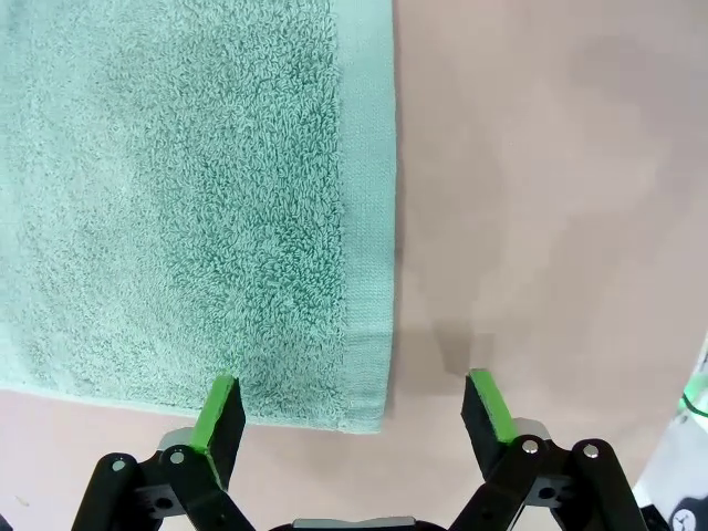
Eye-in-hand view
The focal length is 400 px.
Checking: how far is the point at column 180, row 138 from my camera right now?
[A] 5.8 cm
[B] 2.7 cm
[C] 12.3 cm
C

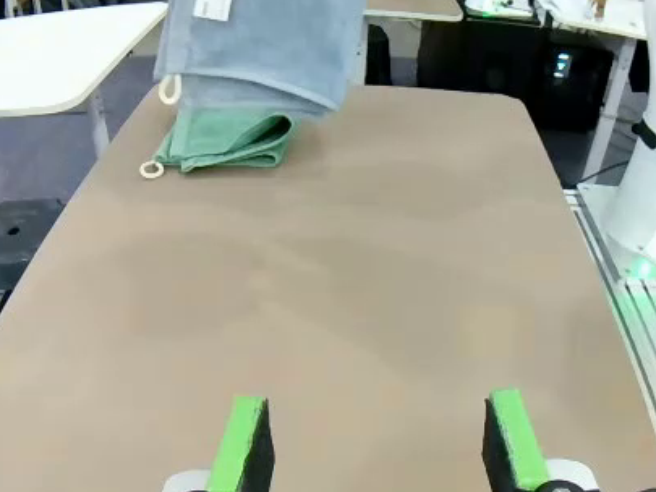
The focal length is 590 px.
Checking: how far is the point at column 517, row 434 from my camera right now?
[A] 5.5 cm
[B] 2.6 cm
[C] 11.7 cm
C

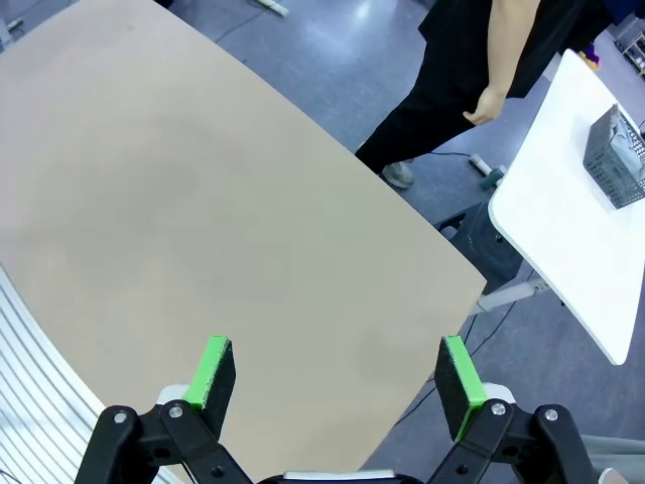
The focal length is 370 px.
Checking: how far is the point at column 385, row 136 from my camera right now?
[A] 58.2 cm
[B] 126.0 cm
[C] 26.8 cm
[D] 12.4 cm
B

